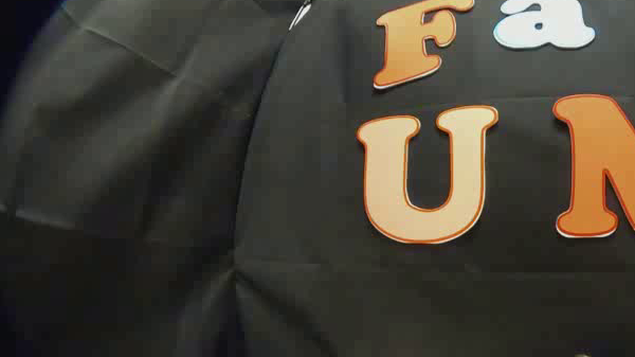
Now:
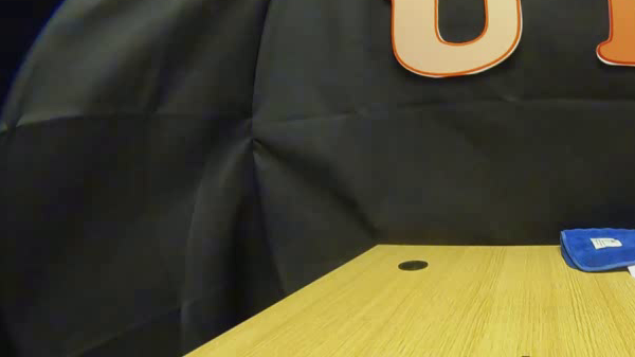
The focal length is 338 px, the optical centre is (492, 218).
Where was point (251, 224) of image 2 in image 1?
[232, 346]
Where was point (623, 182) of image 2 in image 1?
[578, 342]
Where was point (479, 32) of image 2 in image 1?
[445, 198]
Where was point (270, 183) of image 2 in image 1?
[251, 313]
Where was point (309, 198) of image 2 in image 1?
[286, 333]
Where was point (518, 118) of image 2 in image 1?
[478, 283]
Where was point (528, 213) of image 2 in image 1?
out of view
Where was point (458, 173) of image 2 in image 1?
[422, 330]
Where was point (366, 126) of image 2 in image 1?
[339, 277]
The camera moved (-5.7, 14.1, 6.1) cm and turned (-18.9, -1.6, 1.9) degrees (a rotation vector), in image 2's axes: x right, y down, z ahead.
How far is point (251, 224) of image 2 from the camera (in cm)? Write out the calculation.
In image 1: (232, 346)
Lens distortion: too large to triangulate
Depth by eye: about 60.4 cm
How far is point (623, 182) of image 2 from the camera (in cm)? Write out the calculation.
In image 1: (578, 342)
Lens distortion: too large to triangulate
Depth by eye: about 62.6 cm
